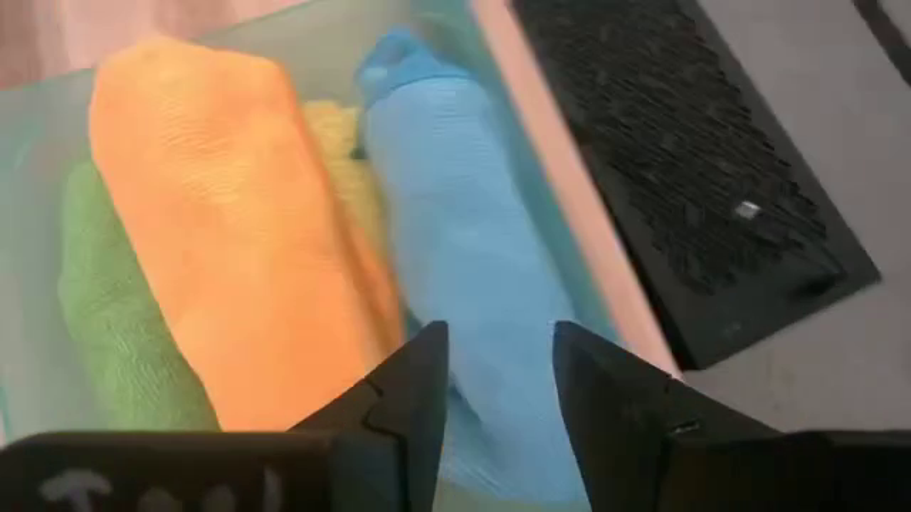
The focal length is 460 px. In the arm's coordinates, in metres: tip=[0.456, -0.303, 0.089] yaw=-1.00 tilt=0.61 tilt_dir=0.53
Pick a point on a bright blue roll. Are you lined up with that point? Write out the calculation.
Bright blue roll: pixel (463, 242)
Spot straight below the gripper: (485, 346)
Offset right in the image ~ -0.007 m
Offset up in the image ~ 0.033 m
Image right, in the arm's axes = (cos(yaw), sin(yaw)) = (cos(-1.00), sin(-1.00)) = (0.540, -0.841)
Image up, in the arm's axes = (-sin(yaw), cos(yaw)) = (0.841, 0.540)
Move = offset right * image right + offset up * image up = -0.007 * (0.540, -0.841) + 0.033 * (0.841, 0.540) = (0.024, 0.024) m
Target = tip + move = (0.456, -0.303) + (0.024, 0.024) = (0.480, -0.279) m
Distance to move = sqrt(0.024**2 + 0.024**2) = 0.034 m
Lined up (within 0.02 m)? 0.034 >= 0.02, so no
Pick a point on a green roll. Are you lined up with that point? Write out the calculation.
Green roll: pixel (107, 320)
Spot straight below the gripper: (485, 346)
Offset right in the image ~ -0.129 m
Offset up in the image ~ 0.008 m
Image right, in the arm's axes = (cos(yaw), sin(yaw)) = (cos(-1.00), sin(-1.00)) = (0.540, -0.841)
Image up, in the arm's axes = (-sin(yaw), cos(yaw)) = (0.841, 0.540)
Move = offset right * image right + offset up * image up = -0.129 * (0.540, -0.841) + 0.008 * (0.841, 0.540) = (-0.063, 0.113) m
Target = tip + move = (0.456, -0.303) + (-0.063, 0.113) = (0.393, -0.190) m
Distance to move = sqrt((-0.063)**2 + 0.113**2) = 0.129 m
Lined up (within 0.02 m)? 0.129 >= 0.02, so no
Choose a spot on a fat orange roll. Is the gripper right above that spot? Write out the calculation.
Fat orange roll: pixel (229, 214)
Spot straight below the gripper: (485, 346)
Offset right in the image ~ -0.082 m
Offset up in the image ~ 0.041 m
Image right, in the arm's axes = (cos(yaw), sin(yaw)) = (cos(-1.00), sin(-1.00)) = (0.540, -0.841)
Image up, in the arm's axes = (-sin(yaw), cos(yaw)) = (0.841, 0.540)
Move = offset right * image right + offset up * image up = -0.082 * (0.540, -0.841) + 0.041 * (0.841, 0.540) = (-0.010, 0.091) m
Target = tip + move = (0.456, -0.303) + (-0.010, 0.091) = (0.446, -0.212) m
Distance to move = sqrt((-0.010)**2 + 0.091**2) = 0.092 m
Lined up (within 0.02 m)? 0.092 >= 0.02, so no
